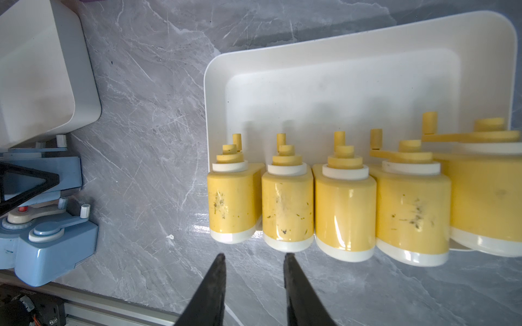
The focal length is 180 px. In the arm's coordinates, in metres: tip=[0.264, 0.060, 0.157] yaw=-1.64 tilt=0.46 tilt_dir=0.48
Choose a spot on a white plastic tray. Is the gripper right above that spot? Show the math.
White plastic tray: at (354, 83)
Spot straight below the gripper: (274, 218)
Error right in the picture ≈ 0.075 m
Error up in the picture ≈ 0.122 m
Picture right, in the arm's axes = (cos(yaw), sin(yaw)) = (cos(-1.64), sin(-1.64)) = (-0.069, -0.998)
Picture up, in the arm's axes = (-sin(yaw), cos(yaw)) = (0.998, -0.069)
Move = error right × picture right + error up × picture up = 0.075 × (-0.069, -0.998) + 0.122 × (0.998, -0.069) = (0.117, -0.083) m
Goal = tip + move = (0.264, 0.060) + (0.117, -0.083) = (0.381, -0.023) m
Length of the move = √(0.117² + (-0.083)²) = 0.143 m
Lined up (within 0.02 m)? 0.143 ≥ 0.02, so no
